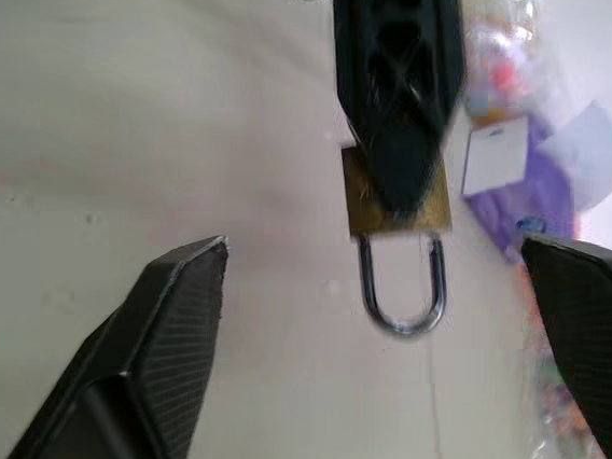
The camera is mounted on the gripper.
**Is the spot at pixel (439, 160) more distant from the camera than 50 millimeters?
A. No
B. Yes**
B. Yes

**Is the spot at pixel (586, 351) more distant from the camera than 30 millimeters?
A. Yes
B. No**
A. Yes

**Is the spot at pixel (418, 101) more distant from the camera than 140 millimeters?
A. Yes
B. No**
B. No

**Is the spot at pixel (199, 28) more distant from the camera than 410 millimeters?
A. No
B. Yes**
A. No

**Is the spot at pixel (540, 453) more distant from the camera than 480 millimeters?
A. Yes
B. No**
B. No

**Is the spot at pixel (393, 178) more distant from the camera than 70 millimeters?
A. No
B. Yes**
B. Yes

